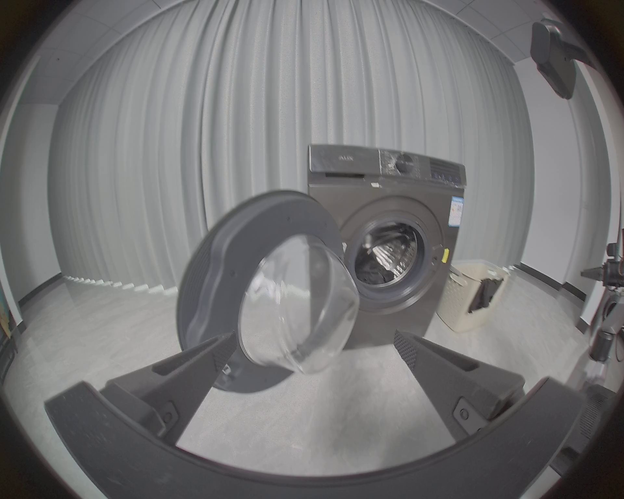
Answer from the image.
pixel 321,156/pixel 328,108 farther from lens: pixel 328,108
estimated 3D distance, pixel 381,115 to pixel 179,117: 1.311 meters
nearer item, pixel 302,157 vs pixel 273,248: pixel 273,248
pixel 381,115 depth from viewpoint: 0.861 meters
point-to-point distance pixel 302,157–pixel 426,136: 0.934 meters
nearer item, pixel 179,117 vs pixel 426,136: pixel 179,117
